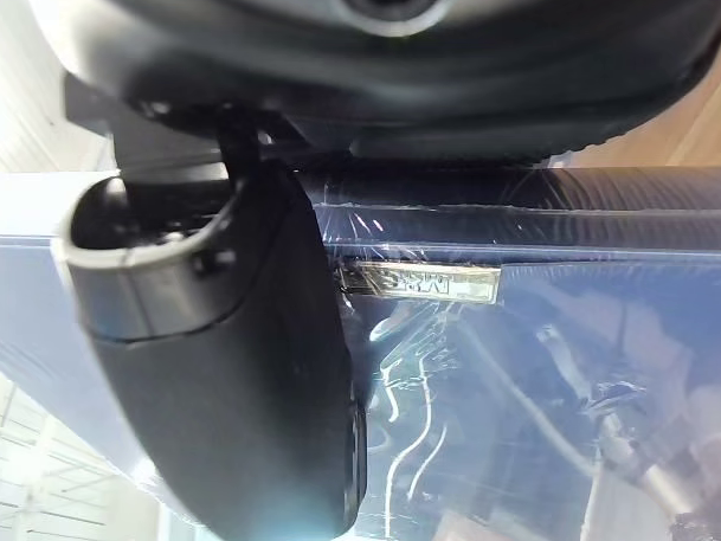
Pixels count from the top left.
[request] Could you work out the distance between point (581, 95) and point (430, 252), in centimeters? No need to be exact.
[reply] Close to 5 centimeters.
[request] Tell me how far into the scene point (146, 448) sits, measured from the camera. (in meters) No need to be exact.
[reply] It's about 0.06 meters away.
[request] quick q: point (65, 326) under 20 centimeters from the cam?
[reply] yes
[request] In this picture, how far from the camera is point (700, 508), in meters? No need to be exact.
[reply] Depth: 0.13 meters.
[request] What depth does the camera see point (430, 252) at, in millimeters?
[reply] Point (430, 252) sits about 88 millimeters away.
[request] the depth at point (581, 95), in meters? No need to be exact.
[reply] About 0.05 meters from the camera.
